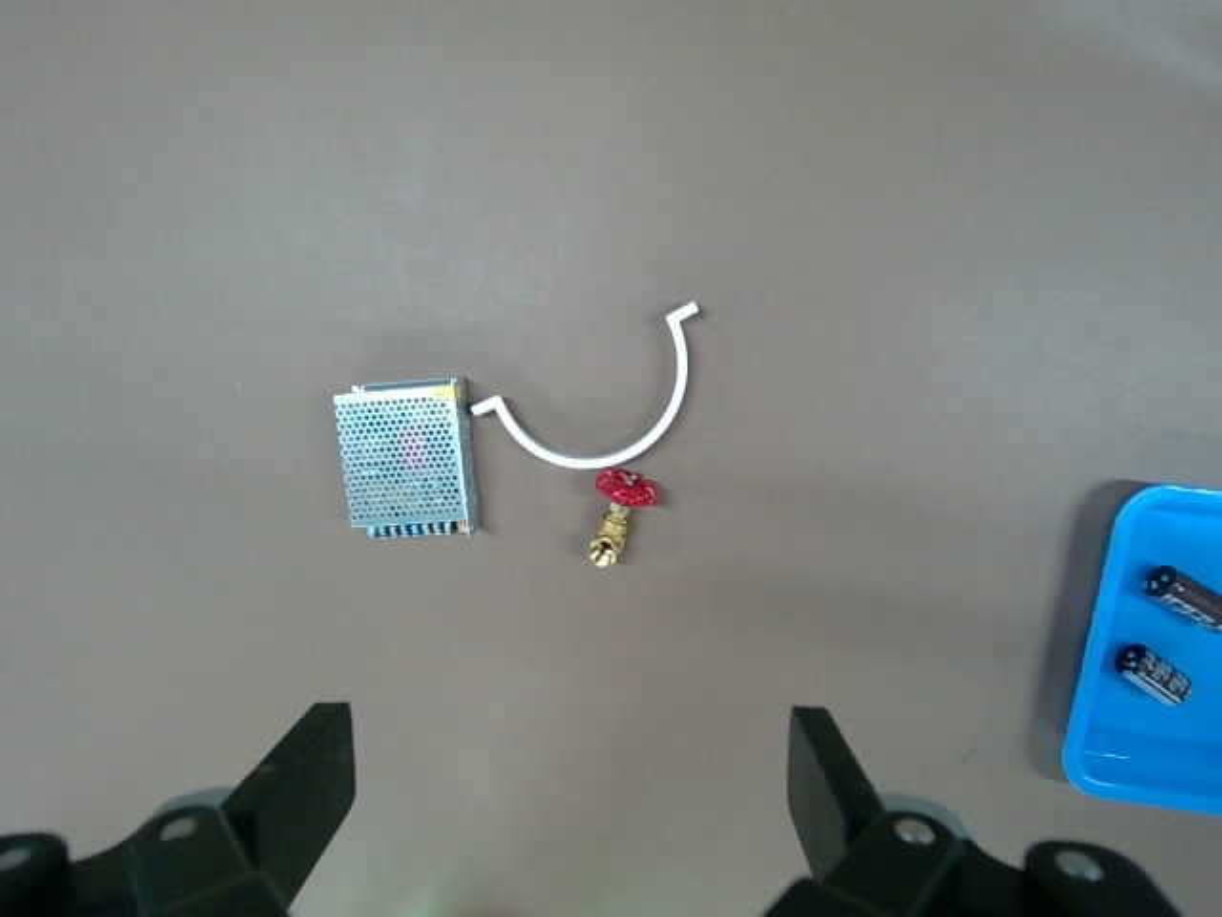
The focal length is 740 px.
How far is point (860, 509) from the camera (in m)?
0.61
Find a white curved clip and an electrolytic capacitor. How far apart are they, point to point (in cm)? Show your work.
White curved clip: pixel (690, 310), depth ≈ 58.1 cm
Electrolytic capacitor: pixel (1138, 663), depth ≈ 59.1 cm
Offset in the image plane ≈ 46.0 cm
Depth offset = 59.1 - 58.1 = 1.0 cm
Straight-line distance = sqrt(offset in the image plane^2 + depth offset^2) = sqrt(46.0^2 + 1.0^2) = 46.0 cm
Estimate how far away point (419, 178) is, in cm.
59.8
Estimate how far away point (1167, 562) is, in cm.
59.8
